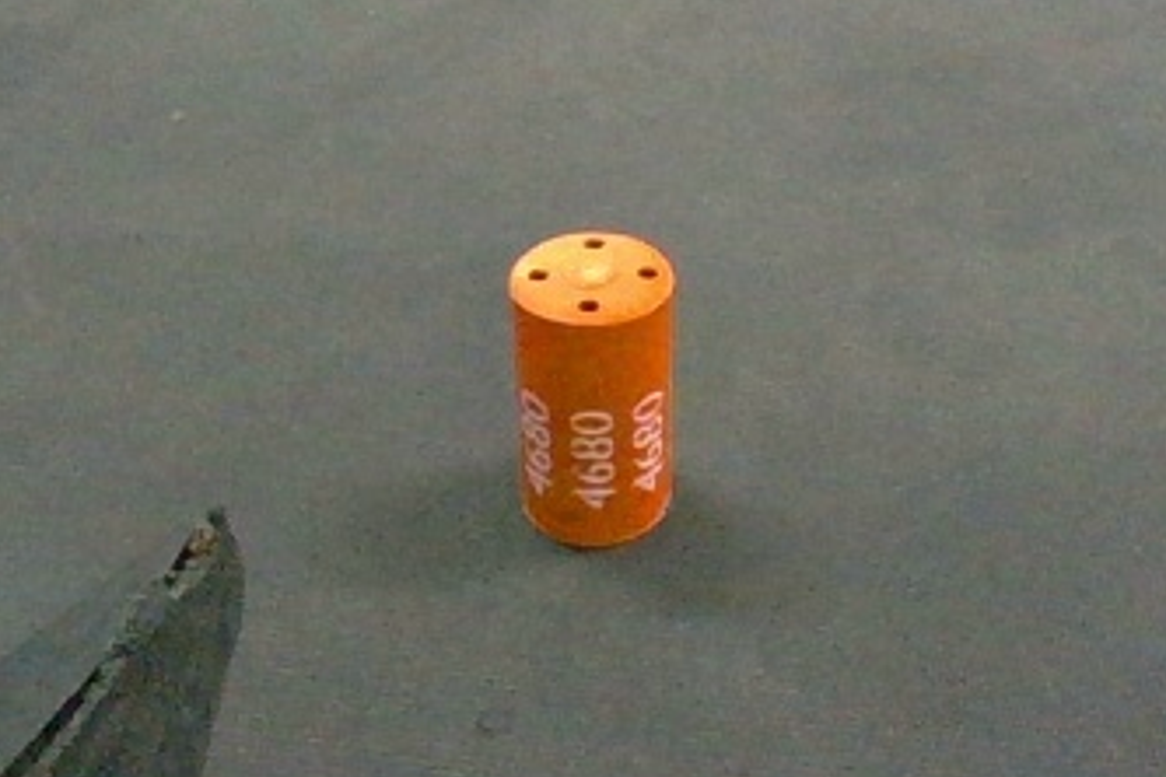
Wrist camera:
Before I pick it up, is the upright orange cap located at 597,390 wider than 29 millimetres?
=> Yep.
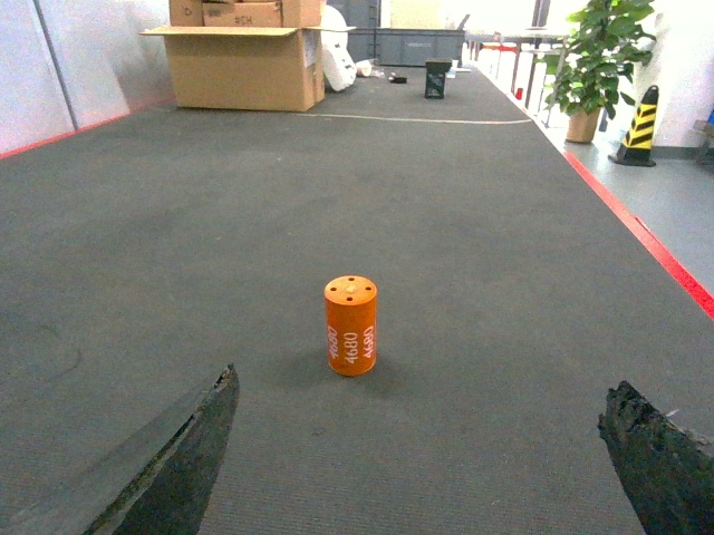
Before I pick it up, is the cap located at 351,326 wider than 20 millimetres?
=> Yep.
